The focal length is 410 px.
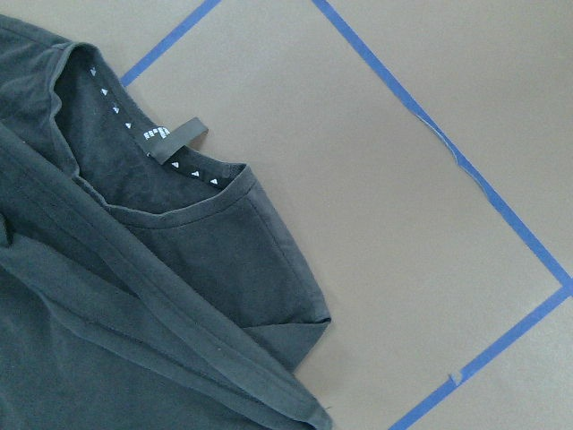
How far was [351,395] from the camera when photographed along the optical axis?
36.0cm

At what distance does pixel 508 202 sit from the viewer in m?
0.354

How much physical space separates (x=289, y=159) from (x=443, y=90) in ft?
0.482

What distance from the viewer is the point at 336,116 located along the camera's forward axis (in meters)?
0.367

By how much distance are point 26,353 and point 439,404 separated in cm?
35.4

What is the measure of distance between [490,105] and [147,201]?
309 millimetres

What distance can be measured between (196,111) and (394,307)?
0.814 ft

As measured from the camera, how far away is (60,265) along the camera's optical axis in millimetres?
336

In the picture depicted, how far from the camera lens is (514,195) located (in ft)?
1.162

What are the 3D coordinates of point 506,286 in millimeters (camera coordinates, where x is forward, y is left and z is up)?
(353, -187, -62)

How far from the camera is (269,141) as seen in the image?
37.1 centimetres

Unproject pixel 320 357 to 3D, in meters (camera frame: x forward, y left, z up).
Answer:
(0.364, -0.028, -0.127)

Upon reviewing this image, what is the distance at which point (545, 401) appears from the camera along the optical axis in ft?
1.142

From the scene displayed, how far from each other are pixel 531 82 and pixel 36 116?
0.432m

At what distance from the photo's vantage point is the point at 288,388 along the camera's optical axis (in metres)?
0.331

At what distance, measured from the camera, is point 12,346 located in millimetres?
351

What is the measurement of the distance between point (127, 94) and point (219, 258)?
0.169 metres

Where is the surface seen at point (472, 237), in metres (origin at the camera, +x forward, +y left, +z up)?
(0.356, -0.159, -0.021)
